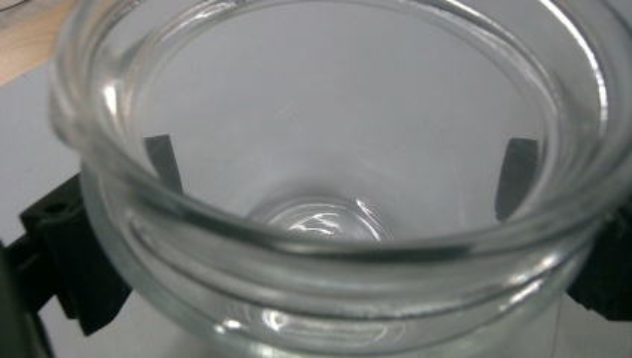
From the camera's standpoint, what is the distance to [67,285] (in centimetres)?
6.1

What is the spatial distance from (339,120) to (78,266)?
14.2 cm

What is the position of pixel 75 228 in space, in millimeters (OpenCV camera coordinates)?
(-46, 9, 61)

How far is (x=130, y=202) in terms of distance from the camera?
0.075 meters

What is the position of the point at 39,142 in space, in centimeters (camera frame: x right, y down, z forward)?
(-13.8, -1.8, 16.0)

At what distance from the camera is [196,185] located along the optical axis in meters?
0.152

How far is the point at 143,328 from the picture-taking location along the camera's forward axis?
0.117 meters

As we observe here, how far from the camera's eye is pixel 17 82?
0.184 meters

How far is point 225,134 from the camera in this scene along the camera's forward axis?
17.3 cm

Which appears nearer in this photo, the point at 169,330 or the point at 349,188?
the point at 169,330

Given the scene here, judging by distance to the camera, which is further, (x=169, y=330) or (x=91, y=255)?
(x=169, y=330)

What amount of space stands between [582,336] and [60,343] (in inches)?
7.45

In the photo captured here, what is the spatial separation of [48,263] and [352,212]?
99mm

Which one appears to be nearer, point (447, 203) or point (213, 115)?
point (447, 203)

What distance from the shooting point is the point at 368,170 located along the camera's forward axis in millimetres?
162

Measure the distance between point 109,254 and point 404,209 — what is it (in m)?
0.110

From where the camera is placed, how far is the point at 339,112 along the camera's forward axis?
0.604 ft

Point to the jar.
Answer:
(336, 246)
